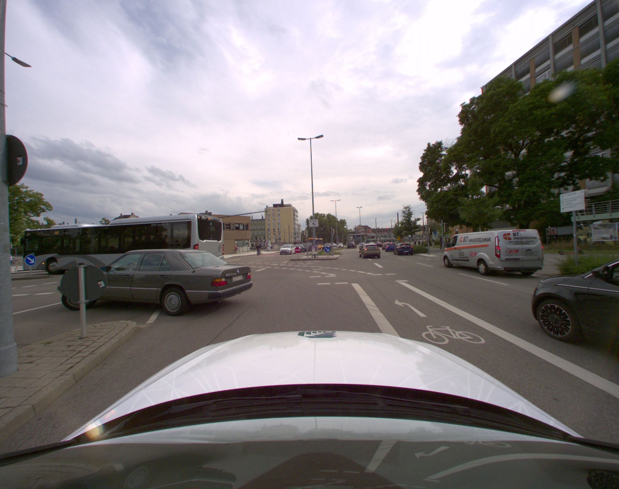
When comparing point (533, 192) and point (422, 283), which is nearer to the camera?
point (422, 283)

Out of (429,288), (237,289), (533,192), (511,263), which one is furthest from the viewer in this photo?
(533,192)

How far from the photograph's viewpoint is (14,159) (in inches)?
110

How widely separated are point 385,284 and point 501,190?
26.5 metres

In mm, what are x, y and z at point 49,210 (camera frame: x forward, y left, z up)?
(59084, 67357, 8101)

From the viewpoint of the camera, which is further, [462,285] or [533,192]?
[533,192]

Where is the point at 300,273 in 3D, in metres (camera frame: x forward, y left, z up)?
(11.70, 0.70, -1.54)

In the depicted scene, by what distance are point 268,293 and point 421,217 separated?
3239cm

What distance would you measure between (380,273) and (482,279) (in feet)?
13.5

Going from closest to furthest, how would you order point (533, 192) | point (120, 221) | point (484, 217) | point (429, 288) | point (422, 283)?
1. point (429, 288)
2. point (422, 283)
3. point (120, 221)
4. point (484, 217)
5. point (533, 192)

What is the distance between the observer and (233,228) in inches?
1790

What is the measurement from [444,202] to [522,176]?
7.60 meters

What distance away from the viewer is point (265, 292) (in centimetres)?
738

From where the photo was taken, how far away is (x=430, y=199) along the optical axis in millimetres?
31742

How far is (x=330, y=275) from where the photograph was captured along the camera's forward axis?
11.0 meters

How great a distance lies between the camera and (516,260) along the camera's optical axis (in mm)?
9006

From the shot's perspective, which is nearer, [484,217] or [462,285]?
[462,285]

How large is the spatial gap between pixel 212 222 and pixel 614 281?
14.3 m

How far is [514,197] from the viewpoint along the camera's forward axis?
78.1 ft

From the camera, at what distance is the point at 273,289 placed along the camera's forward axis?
7.82 m

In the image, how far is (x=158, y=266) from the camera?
18.7ft

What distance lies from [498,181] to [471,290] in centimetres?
2676

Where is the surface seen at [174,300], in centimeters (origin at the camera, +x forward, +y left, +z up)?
(501, 302, -123)
